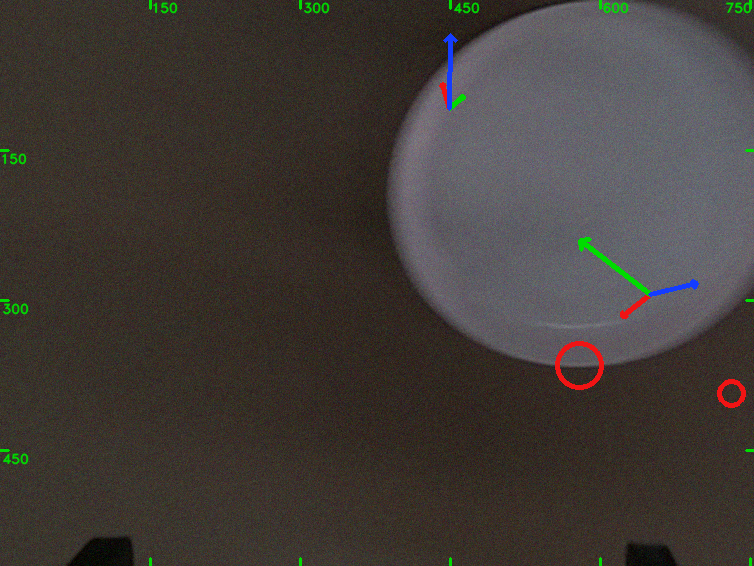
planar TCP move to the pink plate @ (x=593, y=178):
Right 0.088 m / up 0.070 m
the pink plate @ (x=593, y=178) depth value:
0.411 m
